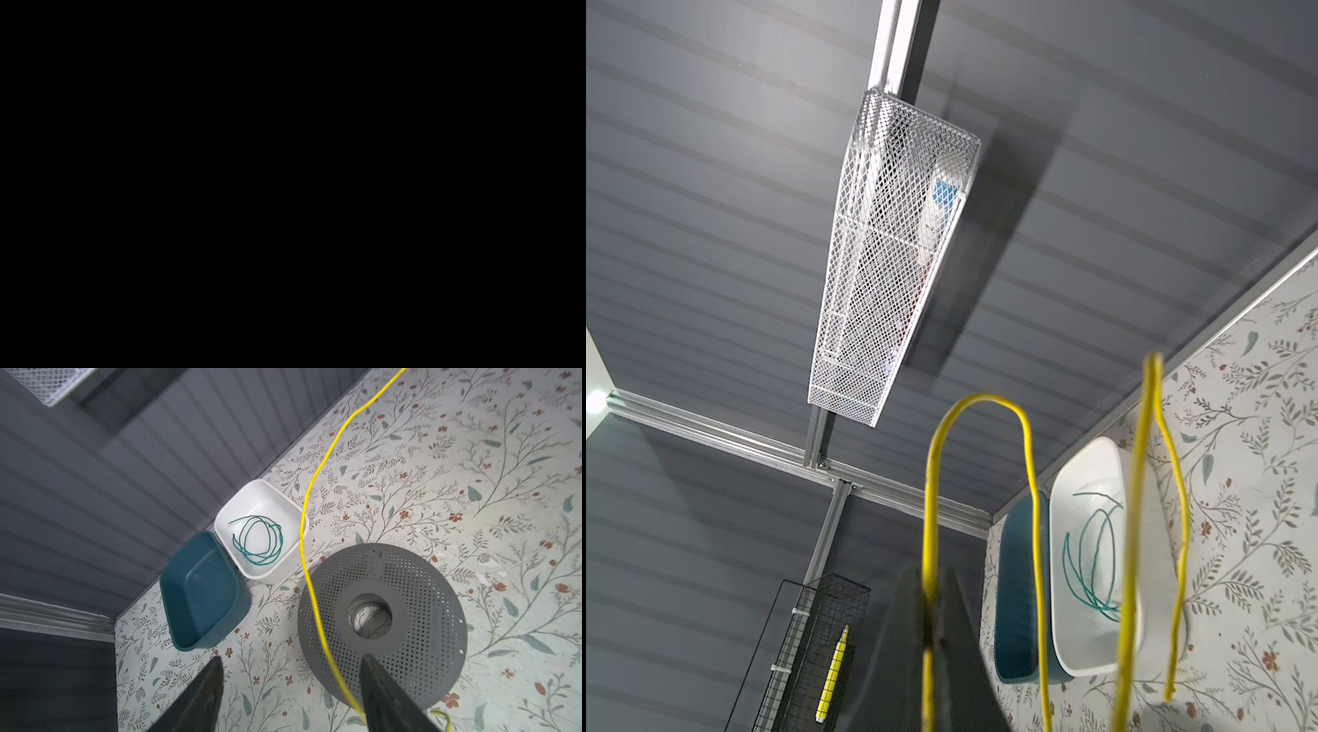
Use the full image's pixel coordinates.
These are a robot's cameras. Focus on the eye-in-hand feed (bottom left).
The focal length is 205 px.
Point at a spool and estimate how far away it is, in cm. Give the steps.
Location: (409, 620)
Edge pixels: (329, 646), (460, 605)
Span in the image = √((460 − 329)² + (646 − 605)²) = 137 px
True span ≈ 15.7 cm
Distance = focal length × true span ÷ span in the image = 205 × 15.7 ÷ 137 = 23.5 cm
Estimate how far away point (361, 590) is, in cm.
28.2
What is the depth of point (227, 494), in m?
0.630
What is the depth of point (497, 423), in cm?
37.9
